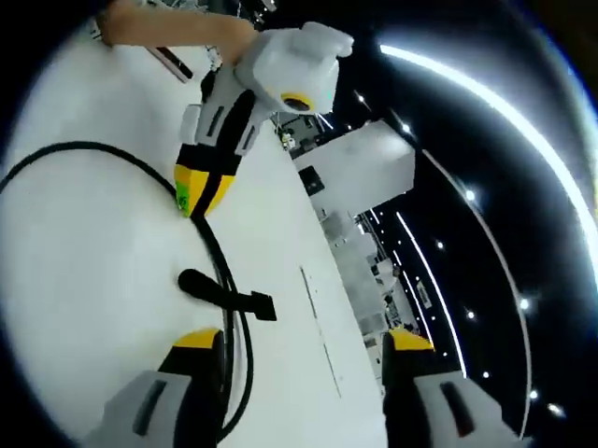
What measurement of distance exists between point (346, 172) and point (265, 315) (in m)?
3.01

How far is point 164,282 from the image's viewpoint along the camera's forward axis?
0.376ft

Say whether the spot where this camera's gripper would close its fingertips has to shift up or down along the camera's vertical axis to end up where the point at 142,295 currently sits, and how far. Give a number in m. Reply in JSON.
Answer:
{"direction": "up", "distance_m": 0.018}

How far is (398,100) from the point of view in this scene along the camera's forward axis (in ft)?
8.21

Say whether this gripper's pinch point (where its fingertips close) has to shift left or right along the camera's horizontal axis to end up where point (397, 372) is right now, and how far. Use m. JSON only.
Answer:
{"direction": "right", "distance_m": 0.029}

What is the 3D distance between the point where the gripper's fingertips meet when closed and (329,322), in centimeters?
35.7

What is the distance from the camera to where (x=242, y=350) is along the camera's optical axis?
0.506ft

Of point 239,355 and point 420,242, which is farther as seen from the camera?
point 420,242

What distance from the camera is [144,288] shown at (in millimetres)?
95

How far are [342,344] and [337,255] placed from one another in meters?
0.76

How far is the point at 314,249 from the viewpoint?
0.68 meters

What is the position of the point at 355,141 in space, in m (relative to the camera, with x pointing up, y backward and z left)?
(1.664, -3.019, -0.943)

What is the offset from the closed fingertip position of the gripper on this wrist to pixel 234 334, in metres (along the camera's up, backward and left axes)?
(-0.033, -0.028, 0.072)

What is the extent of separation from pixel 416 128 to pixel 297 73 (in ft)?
11.90

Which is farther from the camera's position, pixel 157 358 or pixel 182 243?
pixel 182 243

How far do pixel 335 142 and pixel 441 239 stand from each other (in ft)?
10.07

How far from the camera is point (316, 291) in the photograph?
45.5 centimetres

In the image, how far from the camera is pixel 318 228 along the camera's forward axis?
1077mm

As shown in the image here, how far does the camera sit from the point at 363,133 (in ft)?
9.95

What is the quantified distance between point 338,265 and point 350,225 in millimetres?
1563

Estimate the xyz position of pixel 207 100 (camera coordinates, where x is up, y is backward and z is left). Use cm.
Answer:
(10.5, -11.0, 7.1)

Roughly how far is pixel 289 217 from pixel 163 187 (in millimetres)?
409

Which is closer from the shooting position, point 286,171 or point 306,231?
point 306,231

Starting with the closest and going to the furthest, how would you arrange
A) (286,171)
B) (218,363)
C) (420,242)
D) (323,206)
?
(218,363) < (286,171) < (323,206) < (420,242)

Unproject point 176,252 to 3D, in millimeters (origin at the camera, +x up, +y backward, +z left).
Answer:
(-12, -138, 102)

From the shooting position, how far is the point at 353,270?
3.636 feet

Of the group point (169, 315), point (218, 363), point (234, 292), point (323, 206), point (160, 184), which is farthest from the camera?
point (323, 206)
